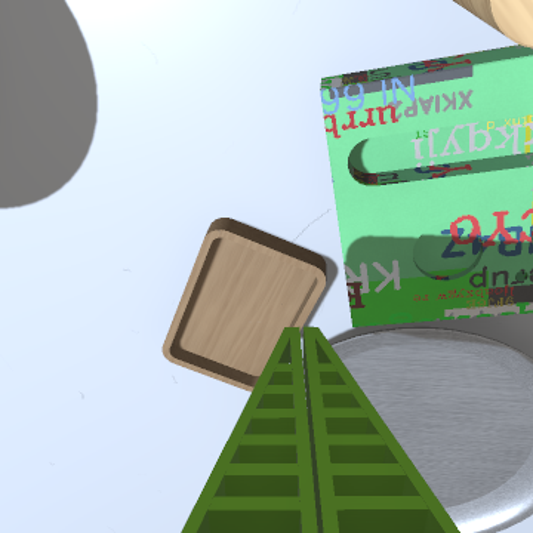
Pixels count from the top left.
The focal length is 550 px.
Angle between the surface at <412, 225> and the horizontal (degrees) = 0 deg
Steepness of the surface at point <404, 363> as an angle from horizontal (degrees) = 0 deg
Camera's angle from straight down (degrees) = 32 deg
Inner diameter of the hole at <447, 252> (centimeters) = 3 cm
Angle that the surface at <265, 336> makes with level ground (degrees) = 0 deg
